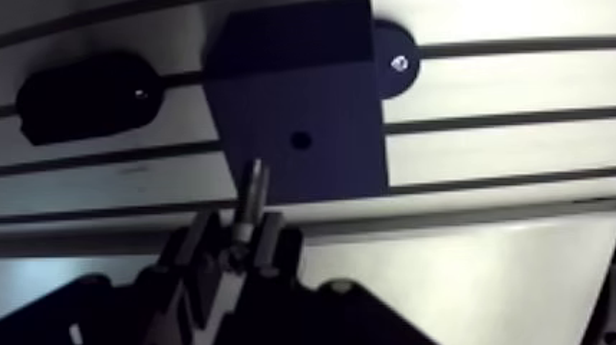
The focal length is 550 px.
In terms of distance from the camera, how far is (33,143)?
1.036 ft

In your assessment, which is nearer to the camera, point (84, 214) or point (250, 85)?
point (250, 85)

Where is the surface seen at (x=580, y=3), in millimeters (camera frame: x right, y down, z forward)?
(145, -92, 260)

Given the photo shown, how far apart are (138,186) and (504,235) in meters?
0.26

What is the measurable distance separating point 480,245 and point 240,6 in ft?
0.75

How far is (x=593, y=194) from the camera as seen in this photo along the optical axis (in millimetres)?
347

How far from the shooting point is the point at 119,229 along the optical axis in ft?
1.32

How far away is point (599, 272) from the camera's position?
38.0cm

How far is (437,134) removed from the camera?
0.33m

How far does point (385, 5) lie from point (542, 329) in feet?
1.06

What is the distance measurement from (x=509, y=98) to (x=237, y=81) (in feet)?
0.54

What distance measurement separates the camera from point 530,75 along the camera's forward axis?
293mm

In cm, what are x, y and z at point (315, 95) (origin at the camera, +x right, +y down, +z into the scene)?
(0.3, -3.2, 23.1)

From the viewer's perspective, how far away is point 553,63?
286mm

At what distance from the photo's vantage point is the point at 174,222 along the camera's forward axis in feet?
1.29

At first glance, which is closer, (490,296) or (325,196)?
(325,196)

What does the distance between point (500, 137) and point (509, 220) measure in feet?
0.22

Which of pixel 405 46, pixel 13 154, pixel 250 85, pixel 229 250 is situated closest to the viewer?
pixel 229 250

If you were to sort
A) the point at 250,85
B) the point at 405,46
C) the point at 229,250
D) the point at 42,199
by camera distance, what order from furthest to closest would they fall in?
the point at 42,199
the point at 405,46
the point at 250,85
the point at 229,250

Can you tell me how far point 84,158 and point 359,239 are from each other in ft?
0.66

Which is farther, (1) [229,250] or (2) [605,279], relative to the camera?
(2) [605,279]

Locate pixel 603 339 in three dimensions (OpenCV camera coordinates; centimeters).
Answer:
(26.4, 15.1, 42.6)

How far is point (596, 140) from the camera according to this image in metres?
0.32
